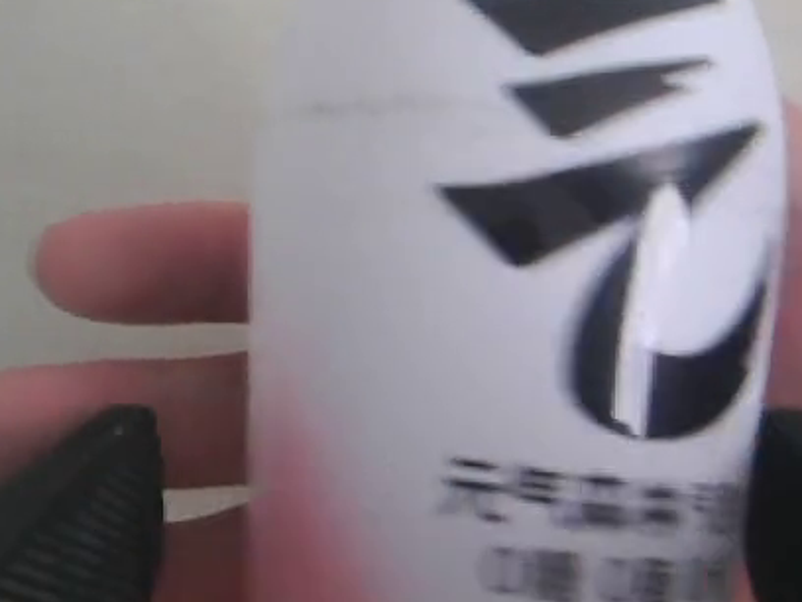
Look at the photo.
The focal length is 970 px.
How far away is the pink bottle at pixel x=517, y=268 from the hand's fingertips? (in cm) approx 4.2 cm
